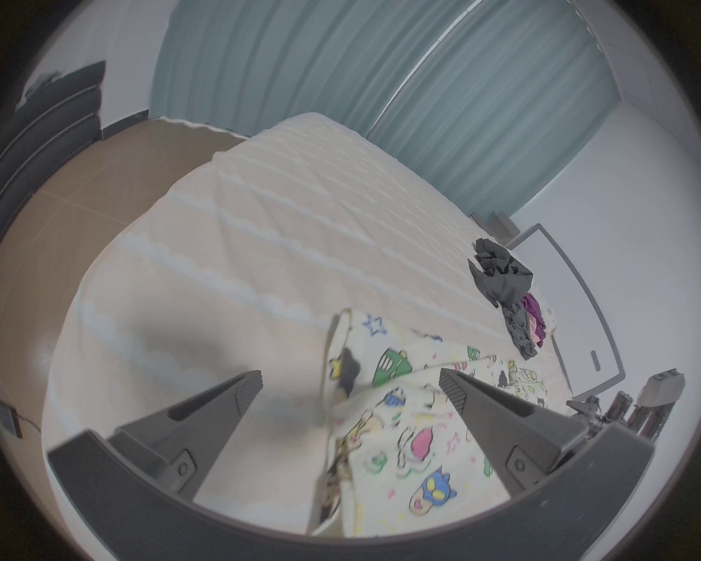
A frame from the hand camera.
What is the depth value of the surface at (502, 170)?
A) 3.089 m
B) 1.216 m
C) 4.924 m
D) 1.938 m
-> B
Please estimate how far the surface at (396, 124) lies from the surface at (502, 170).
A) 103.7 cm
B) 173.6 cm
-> A
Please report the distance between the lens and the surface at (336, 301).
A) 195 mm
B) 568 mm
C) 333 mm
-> A
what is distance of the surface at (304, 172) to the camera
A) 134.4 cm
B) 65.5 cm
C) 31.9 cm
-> C
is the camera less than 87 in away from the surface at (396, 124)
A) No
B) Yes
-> B
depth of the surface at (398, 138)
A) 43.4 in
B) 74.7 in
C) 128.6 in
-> A
